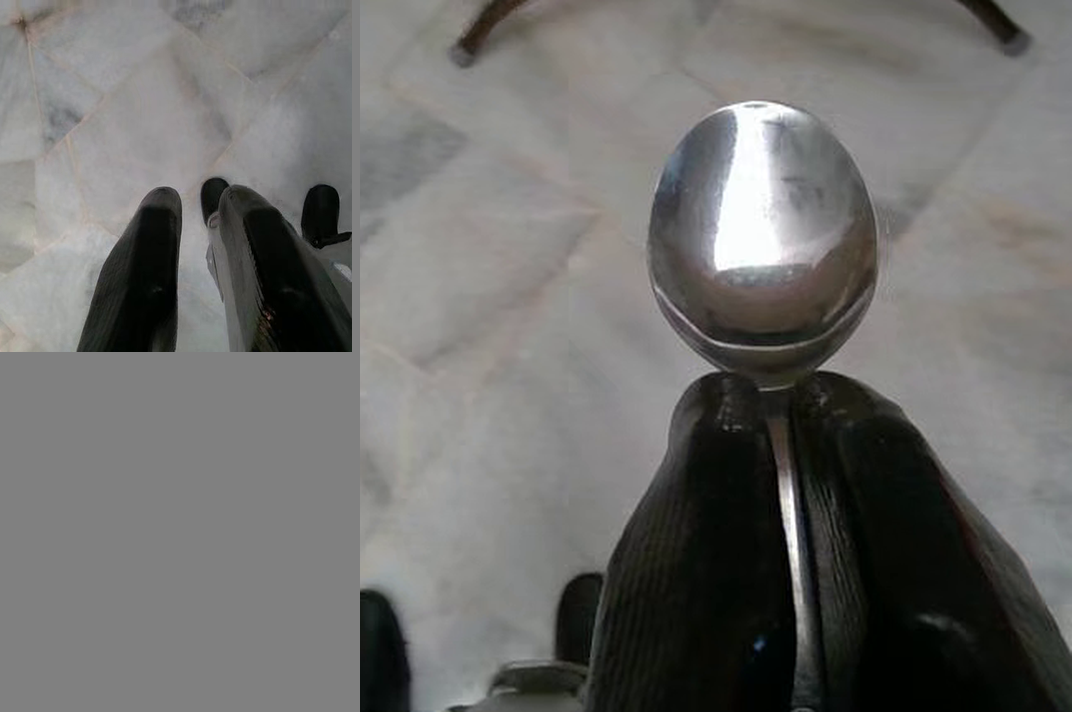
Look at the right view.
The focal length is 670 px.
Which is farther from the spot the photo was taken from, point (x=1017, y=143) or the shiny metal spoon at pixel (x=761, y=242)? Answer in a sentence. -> It would be point (x=1017, y=143).
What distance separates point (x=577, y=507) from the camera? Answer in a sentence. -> It's about 65.5 cm away.
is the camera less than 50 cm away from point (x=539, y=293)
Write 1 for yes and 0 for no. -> 0
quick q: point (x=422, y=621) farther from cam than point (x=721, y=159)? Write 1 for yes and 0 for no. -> 1
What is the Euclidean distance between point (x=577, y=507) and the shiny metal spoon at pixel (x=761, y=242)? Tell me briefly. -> Close to 60.4 cm.
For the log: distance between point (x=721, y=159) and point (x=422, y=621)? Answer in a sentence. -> I get 66.9 cm.
